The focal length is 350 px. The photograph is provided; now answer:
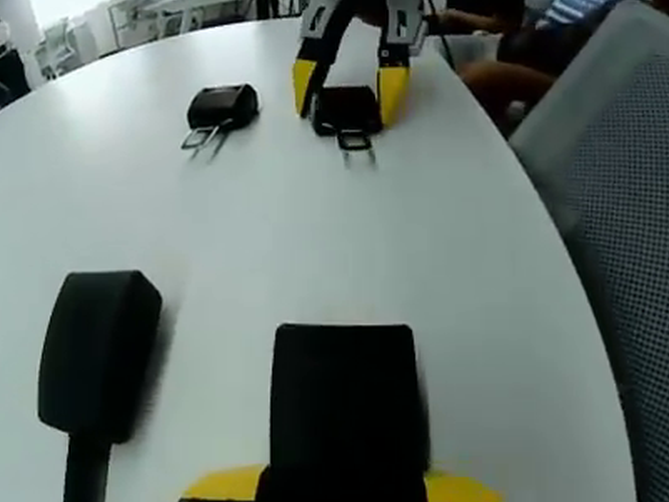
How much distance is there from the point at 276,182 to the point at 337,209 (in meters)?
0.045

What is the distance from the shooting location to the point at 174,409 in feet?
0.408

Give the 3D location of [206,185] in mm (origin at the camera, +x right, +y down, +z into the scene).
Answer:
(-82, -44, 215)

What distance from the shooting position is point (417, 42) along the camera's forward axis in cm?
23.8

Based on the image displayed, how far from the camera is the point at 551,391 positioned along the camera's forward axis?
12.7 cm

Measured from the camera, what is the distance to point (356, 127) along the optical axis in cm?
24.3

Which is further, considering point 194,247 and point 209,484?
point 194,247

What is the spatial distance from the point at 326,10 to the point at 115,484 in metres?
0.341

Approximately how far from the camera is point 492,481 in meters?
0.104

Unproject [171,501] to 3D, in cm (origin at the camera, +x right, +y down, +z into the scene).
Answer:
(-6.4, 9.3, 9.9)

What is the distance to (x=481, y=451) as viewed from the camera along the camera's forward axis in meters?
0.113

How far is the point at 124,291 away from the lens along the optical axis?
0.423 ft

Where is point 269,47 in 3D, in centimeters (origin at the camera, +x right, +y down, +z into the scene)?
(-8.7, -28.1, 41.9)

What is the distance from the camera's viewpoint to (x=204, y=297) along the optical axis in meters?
0.160

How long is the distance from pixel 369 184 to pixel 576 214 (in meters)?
0.154

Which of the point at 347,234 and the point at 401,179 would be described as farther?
the point at 401,179

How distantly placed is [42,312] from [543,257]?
29.4 centimetres

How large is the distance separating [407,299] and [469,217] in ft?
0.235

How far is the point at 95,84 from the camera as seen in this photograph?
0.422 m

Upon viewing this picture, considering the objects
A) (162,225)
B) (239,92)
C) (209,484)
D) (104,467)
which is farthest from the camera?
(239,92)

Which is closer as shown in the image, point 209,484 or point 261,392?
point 209,484

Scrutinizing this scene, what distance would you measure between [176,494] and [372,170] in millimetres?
205

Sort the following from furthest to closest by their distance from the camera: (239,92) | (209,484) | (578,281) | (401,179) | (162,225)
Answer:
(239,92)
(401,179)
(162,225)
(578,281)
(209,484)
